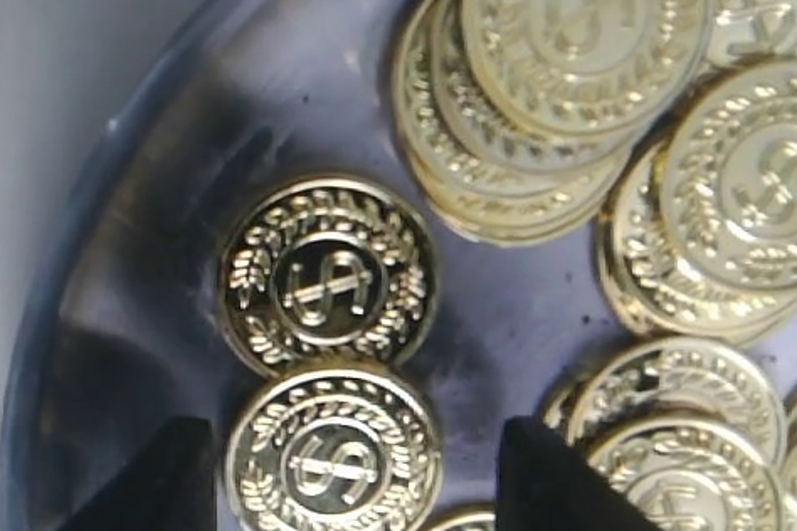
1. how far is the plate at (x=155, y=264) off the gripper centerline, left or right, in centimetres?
Close to 3.0 cm to the left.
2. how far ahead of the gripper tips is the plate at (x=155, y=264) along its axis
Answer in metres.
About 0.012 m along the axis.
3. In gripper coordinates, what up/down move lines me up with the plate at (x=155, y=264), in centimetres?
You'd move 2.9 cm up.
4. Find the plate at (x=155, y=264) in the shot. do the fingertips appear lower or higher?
The fingertips are lower in the shot.
